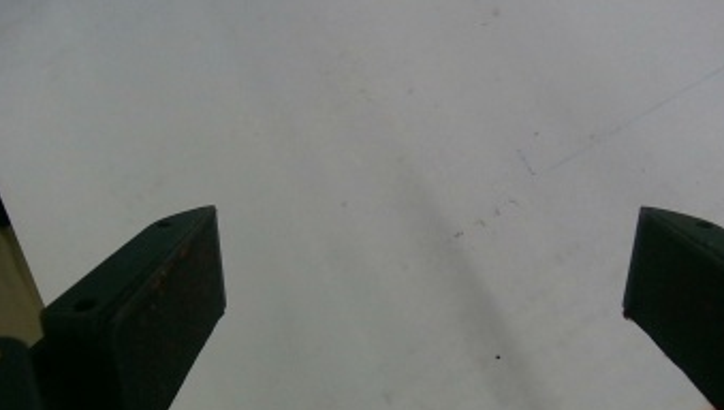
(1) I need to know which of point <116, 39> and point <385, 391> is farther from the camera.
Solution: Point <116, 39>.
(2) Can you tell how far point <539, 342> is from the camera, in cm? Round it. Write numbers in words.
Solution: Twenty-one centimetres.
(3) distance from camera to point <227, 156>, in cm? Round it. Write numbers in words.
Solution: Twenty-four centimetres.
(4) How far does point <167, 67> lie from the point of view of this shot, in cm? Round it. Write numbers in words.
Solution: Twenty-five centimetres.
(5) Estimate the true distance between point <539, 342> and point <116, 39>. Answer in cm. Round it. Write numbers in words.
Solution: Twenty-seven centimetres.
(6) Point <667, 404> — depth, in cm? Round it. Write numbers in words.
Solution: Twenty centimetres.
